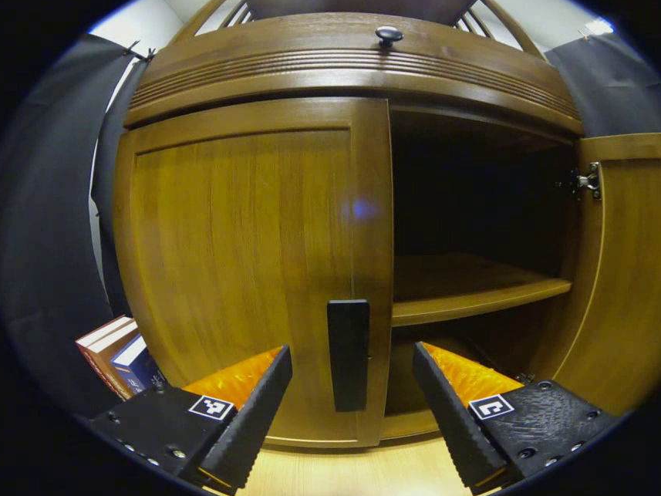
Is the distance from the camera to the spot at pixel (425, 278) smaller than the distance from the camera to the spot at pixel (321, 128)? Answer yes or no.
no

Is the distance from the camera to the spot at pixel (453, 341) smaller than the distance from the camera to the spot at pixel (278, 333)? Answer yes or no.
no

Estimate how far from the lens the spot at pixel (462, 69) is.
15.7 cm

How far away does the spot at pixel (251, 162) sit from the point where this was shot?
17.6 cm

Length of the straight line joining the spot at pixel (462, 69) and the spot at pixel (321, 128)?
16.8 cm

